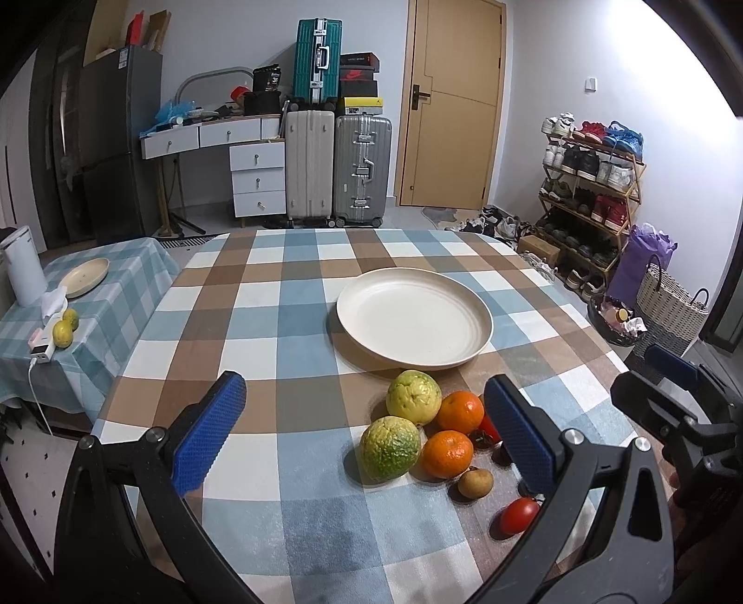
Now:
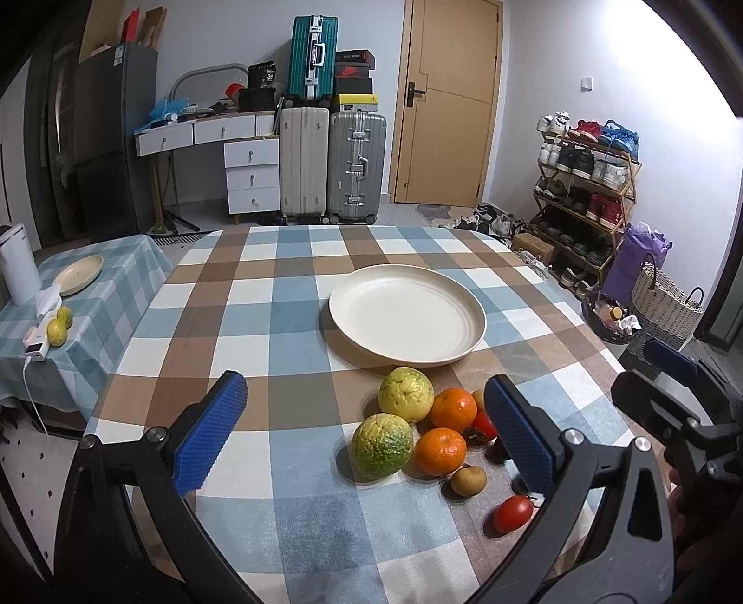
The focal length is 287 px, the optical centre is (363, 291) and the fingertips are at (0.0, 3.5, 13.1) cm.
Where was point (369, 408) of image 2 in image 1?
[377, 411]
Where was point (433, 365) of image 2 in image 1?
[441, 368]
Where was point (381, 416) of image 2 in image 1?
[388, 419]
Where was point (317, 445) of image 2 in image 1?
[324, 447]
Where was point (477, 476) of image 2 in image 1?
[483, 478]
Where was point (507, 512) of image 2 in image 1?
[514, 514]
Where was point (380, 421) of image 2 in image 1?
[387, 424]
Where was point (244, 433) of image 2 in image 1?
[250, 435]
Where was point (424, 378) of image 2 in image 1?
[431, 381]
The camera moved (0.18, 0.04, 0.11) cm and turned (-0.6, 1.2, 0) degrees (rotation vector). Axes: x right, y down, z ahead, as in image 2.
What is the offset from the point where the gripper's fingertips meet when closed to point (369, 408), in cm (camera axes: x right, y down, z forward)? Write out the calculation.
Match in image 1: (377, 411)
Lens distortion: small
Corrected for the turn = (377, 411) rotated by (0.6, -1.2, 0) degrees = (371, 407)
Shift in x = 371 - 369 = 2 px, too small to triangulate
Depth ≈ 25.4 cm
Right of the camera ≈ 0.6 cm
Down from the camera ≈ 11.1 cm
Offset = (right, down, depth) - fingertips = (0.6, 11.1, 25.4) - (0.0, 3.5, 13.1) = (0.6, 7.6, 12.3) cm
Would closing now pinch that exact spot? no
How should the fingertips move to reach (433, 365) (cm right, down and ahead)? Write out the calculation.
Match in image 1: (441, 368)
Lens distortion: small
Corrected for the turn = (441, 368) rotated by (0.6, -1.2, 0) degrees = (434, 364)
Shift in x = 434 - 433 = 1 px, too small to triangulate
Depth ≈ 27.8 cm
Right of the camera ≈ 7.1 cm
Down from the camera ≈ 7.5 cm
Offset = (right, down, depth) - fingertips = (7.1, 7.5, 27.8) - (0.0, 3.5, 13.1) = (7.1, 4.0, 14.7) cm
Would closing now pinch that exact spot? no
